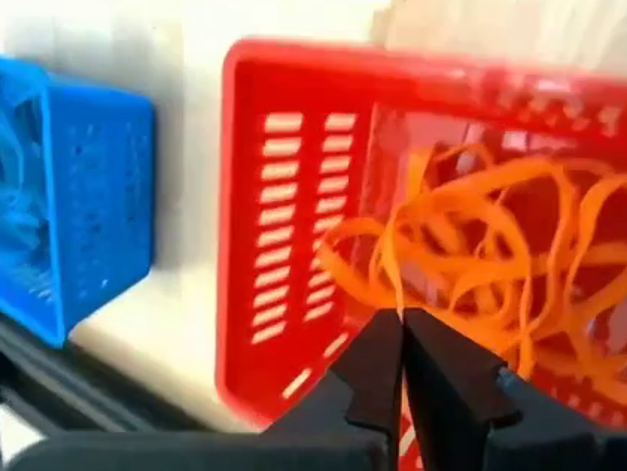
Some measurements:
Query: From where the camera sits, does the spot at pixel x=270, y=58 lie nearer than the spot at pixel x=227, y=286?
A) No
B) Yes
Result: B
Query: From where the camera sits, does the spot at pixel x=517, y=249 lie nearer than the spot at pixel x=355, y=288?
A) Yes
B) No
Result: A
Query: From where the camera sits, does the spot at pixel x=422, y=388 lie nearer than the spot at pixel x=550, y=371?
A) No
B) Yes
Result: B
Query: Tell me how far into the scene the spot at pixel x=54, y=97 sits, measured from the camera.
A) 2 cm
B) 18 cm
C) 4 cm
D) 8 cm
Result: B
